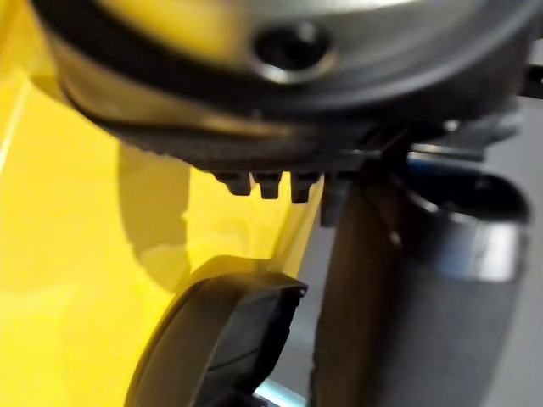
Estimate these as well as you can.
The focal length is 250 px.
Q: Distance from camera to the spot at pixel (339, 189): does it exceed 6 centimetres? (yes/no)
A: yes
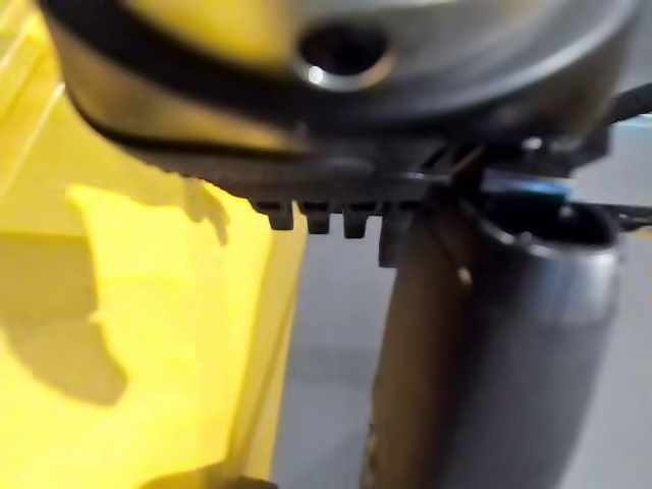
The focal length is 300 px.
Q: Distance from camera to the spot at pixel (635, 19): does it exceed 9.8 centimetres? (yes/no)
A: no
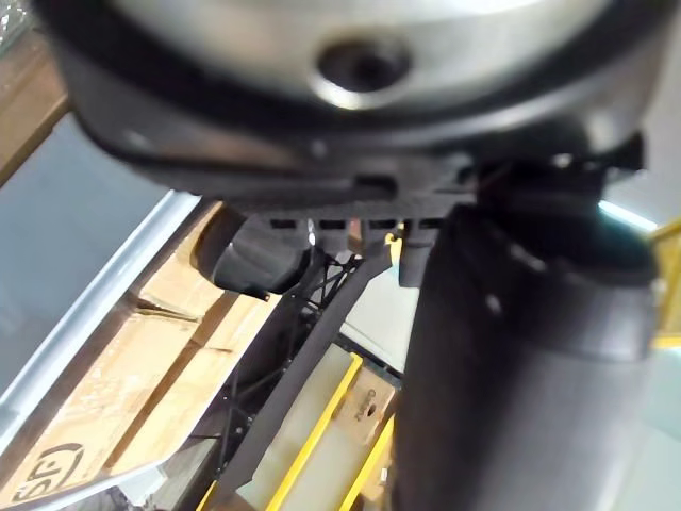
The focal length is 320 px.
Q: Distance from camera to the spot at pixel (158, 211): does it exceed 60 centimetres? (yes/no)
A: no
